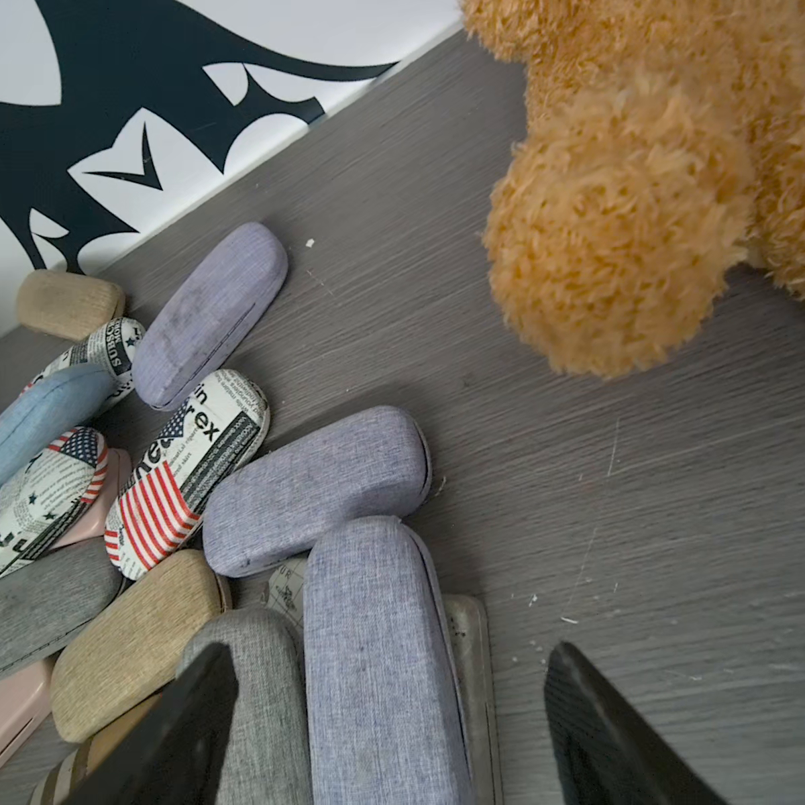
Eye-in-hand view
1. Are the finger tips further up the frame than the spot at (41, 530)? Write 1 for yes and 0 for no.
0.
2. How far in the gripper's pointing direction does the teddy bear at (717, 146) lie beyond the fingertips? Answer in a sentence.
Looking down the gripper's axis, the fingertips are behind the teddy bear at (717, 146) by 2.2 inches.
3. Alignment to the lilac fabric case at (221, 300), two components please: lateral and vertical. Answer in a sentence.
The sideways and vertical offset from the gripper's axis to the lilac fabric case at (221, 300) is 5.2 inches to the left and 0.2 inches up.
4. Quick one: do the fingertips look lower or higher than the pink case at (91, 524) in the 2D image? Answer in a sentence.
In the 2D image, the fingertips appear lower than the pink case at (91, 524).
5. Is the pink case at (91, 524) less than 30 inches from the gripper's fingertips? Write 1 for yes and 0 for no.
1
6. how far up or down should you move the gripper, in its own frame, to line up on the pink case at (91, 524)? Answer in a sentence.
In the tool frame, the vertical correction needed to align with the pink case at (91, 524) is 5.1 inches down.
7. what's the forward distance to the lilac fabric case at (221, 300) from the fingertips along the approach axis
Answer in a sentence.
In the pointing direction, the distance still to close between the jaws and the lilac fabric case at (221, 300) is 10.5 inches.
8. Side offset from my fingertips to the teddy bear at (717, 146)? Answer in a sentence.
The left/right gap between the gripper fingers and the teddy bear at (717, 146) measures 2.9 inches to the right.
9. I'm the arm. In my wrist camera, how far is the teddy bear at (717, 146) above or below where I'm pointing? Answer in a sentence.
Measured in the wrist cam image, the teddy bear at (717, 146)'s vertical distance from the end effector's aim line is 3.6 inches up.
